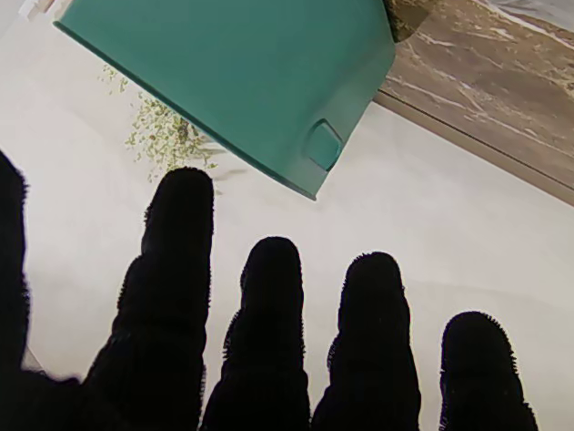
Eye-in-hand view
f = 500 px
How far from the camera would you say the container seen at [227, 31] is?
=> 32.5 centimeters
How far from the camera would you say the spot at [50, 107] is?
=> 88.4 centimeters
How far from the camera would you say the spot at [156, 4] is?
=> 34.4 centimeters
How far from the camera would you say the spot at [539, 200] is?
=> 59.9 centimeters
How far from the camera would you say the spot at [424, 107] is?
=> 55.7 centimeters
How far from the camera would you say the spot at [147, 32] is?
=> 34.1 centimeters
